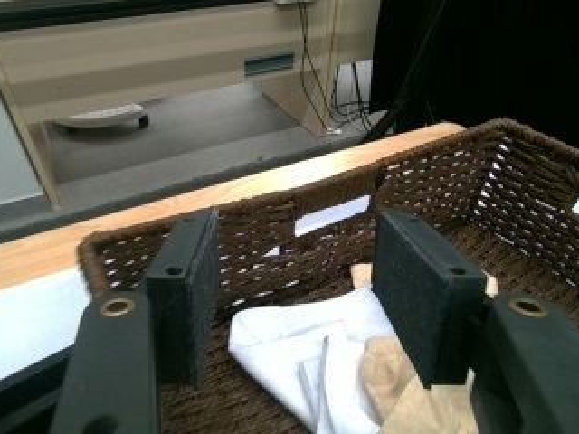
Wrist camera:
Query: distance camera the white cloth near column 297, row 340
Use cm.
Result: around 29.0 centimeters
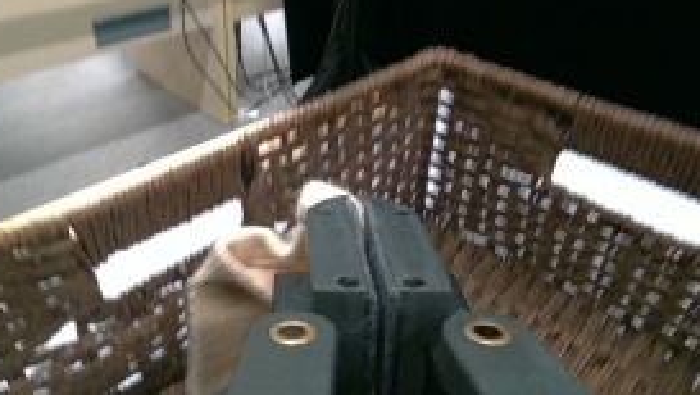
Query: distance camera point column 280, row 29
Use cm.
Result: around 181.2 centimeters
